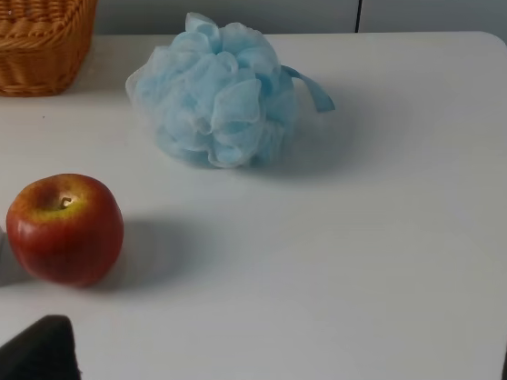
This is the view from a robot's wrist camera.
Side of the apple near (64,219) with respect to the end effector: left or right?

left

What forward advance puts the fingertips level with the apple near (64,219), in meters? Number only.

0.237

